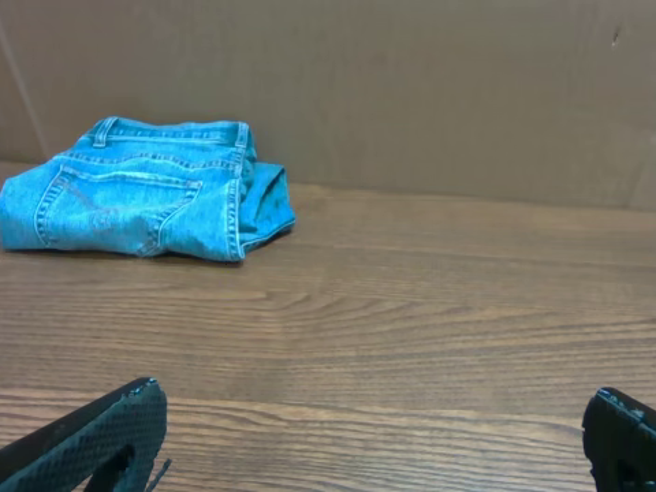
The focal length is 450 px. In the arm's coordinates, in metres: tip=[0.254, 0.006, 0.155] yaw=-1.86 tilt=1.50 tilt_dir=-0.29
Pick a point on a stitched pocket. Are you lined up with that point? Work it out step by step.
Stitched pocket: pixel (105, 212)
Spot straight below the gripper: below the image
Gap right in the image ≈ -0.248 m
Gap up in the image ≈ 0.312 m
Image right, in the arm's axes = (cos(yaw), sin(yaw)) = (cos(-1.86), sin(-1.86)) = (-0.285, -0.958)
Image up, in the arm's axes = (-sin(yaw), cos(yaw)) = (0.958, -0.285)
Move = gap right · image right + gap up · image up = -0.248 · (-0.285, -0.958) + 0.312 · (0.958, -0.285) = (0.370, 0.149) m
Goal = tip + move = (0.254, 0.006) + (0.370, 0.149) = (0.624, 0.155) m
Length of the move = √(0.370² + 0.149²) = 0.399 m
Lined up (within 0.02 m)? 0.399 ≥ 0.02, so no
